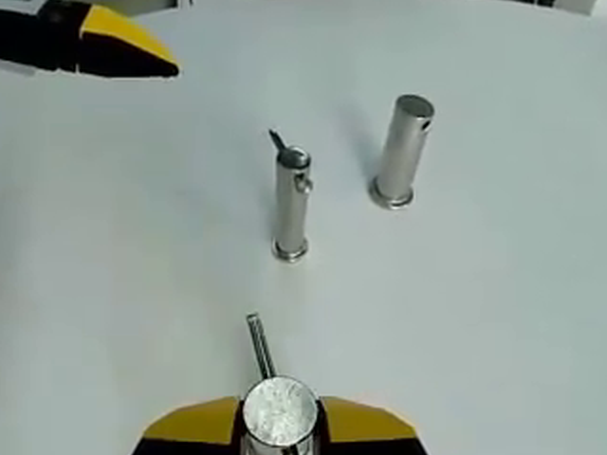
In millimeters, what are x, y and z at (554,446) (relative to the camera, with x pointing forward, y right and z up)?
(143, 124, -103)

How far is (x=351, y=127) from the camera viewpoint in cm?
26.7

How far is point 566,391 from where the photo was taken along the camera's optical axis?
0.161 meters

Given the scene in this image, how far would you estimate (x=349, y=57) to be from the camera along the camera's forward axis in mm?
328

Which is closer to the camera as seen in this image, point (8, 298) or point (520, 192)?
point (8, 298)

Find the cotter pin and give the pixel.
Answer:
(257, 345)

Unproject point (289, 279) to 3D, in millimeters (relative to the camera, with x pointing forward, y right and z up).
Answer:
(193, -7, -25)

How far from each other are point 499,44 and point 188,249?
1.327 ft

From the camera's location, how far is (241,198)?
0.223 metres

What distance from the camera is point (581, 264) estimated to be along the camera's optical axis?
0.208m

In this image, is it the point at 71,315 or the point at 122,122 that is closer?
the point at 71,315

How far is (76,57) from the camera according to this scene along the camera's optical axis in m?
0.138

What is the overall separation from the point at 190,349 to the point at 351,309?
0.250 feet

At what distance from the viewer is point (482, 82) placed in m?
0.325

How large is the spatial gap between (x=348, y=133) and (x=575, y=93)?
0.287 m

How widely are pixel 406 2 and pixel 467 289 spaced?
1.287 ft

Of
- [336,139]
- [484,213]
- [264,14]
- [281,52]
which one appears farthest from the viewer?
[264,14]

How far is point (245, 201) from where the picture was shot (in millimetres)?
222
